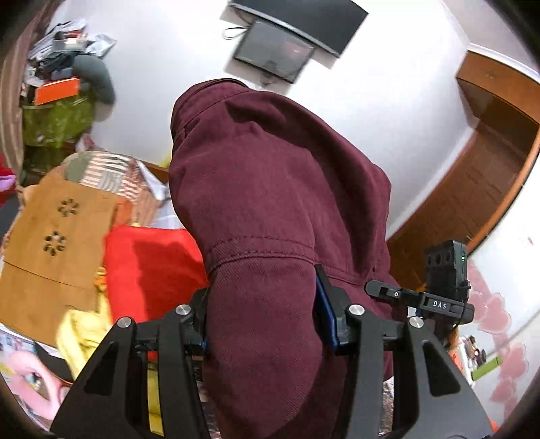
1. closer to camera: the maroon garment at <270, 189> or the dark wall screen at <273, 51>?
the maroon garment
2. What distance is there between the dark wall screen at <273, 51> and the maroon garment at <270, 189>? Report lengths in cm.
117.4 centimeters
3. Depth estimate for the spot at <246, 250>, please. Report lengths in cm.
9.5 centimeters
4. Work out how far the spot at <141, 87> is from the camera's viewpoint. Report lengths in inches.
36.3 inches
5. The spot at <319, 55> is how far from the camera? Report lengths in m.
0.955 meters
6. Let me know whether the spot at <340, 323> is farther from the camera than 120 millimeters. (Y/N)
N
